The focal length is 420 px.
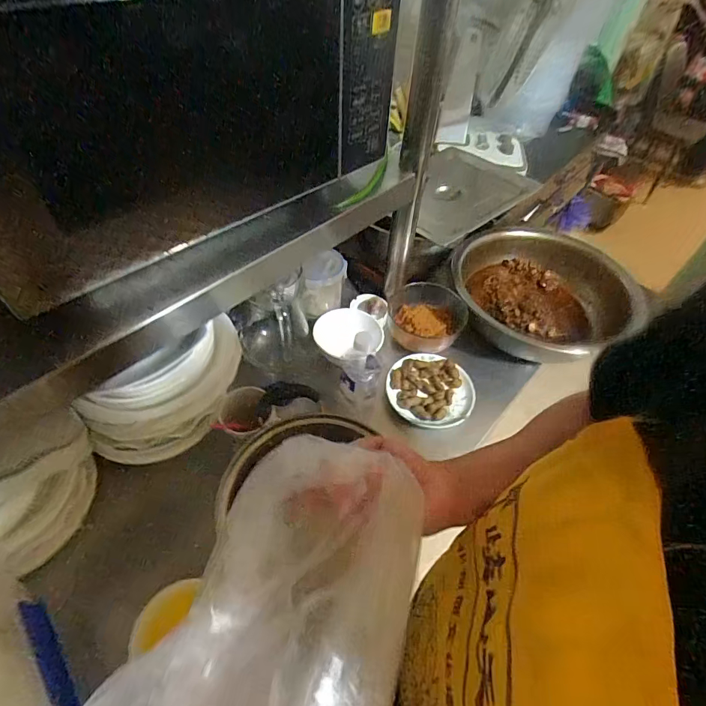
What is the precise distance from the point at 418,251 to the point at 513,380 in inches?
12.32

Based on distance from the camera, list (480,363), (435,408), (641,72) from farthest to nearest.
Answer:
(641,72), (480,363), (435,408)

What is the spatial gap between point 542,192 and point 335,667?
136.1 centimetres

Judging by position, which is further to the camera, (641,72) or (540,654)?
(641,72)

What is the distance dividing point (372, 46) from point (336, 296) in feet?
1.409

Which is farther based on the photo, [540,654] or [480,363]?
[480,363]

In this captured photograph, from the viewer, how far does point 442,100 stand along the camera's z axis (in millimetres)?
1014

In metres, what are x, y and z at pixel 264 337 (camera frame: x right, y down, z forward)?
(-0.168, -0.029, 0.794)

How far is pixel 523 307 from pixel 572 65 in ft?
2.574

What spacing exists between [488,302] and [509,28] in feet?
2.194

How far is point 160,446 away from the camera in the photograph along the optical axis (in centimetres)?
58.8

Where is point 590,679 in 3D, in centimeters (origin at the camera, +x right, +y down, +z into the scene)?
(10.9, 14.9, 19.0)

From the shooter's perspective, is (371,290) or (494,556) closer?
(494,556)

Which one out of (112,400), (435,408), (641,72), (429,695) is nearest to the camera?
(429,695)

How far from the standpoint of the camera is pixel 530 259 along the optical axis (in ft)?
3.107

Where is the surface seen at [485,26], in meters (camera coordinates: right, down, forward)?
(0.302, -0.745, 0.951)

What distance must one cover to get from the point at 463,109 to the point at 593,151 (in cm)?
59.3

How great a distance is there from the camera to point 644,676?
0.573ft

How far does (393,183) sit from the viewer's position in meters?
0.612

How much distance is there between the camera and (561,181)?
1.279m

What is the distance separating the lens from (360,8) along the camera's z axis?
0.435 m

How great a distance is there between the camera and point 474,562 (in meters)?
0.312

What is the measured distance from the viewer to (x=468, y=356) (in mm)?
811
